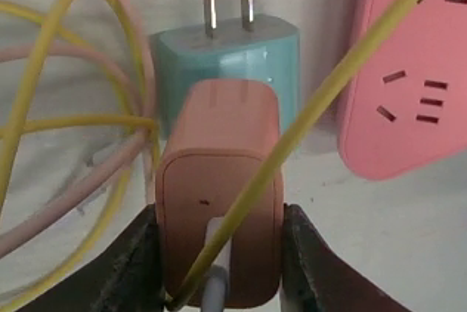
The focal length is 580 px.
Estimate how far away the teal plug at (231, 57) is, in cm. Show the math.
Real size: about 4.5 cm
Endpoints: (155, 62), (299, 53)
Size in the image = sqrt((299 - 155)^2 + (62 - 53)^2) = 144 px
Distance from the camera = focal length * real size / size in the image = 580 * 4.5 / 144 = 18.1 cm
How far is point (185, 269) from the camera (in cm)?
12.9
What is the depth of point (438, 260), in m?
0.302
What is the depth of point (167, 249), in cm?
12.7
